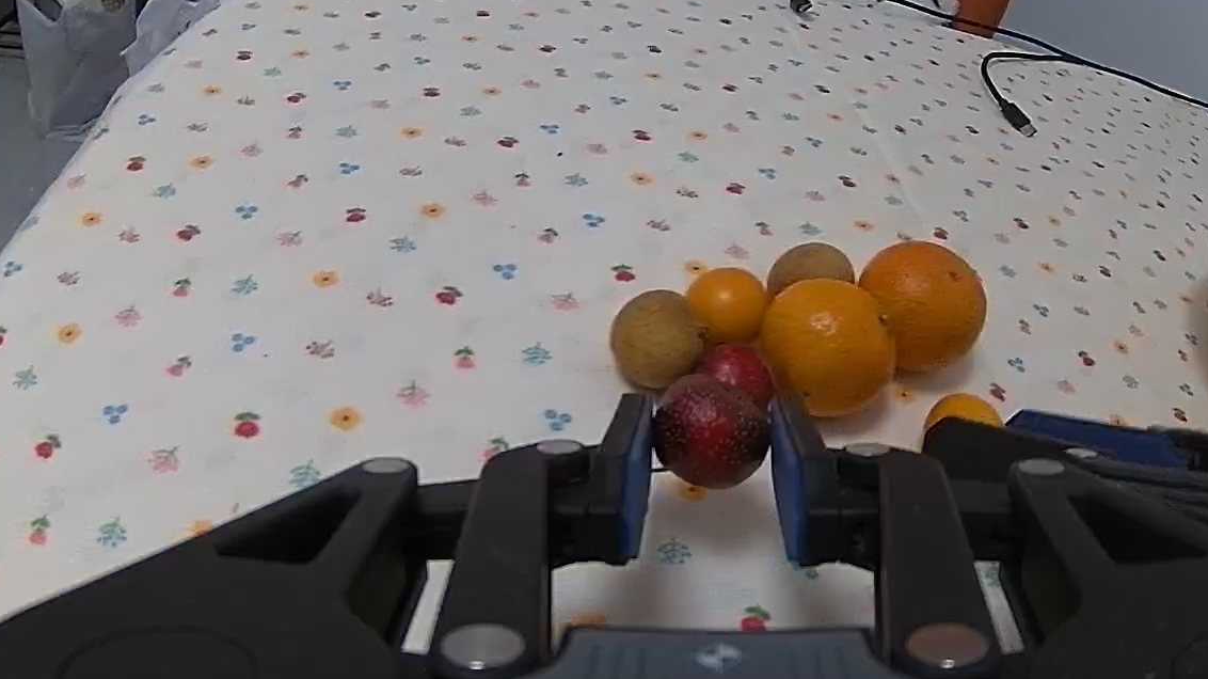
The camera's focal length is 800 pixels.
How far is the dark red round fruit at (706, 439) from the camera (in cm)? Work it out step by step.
True size ≈ 1.9 cm
Endpoints: (687, 480), (731, 388)
Apparent size = √((731 - 687)² + (480 - 388)²) = 102 px
Depth = focal length × true size / apparent size = 800 × 1.9 / 102 = 14.9 cm
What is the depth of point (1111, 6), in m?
1.368
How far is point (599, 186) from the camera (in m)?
0.282
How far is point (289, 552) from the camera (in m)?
0.077
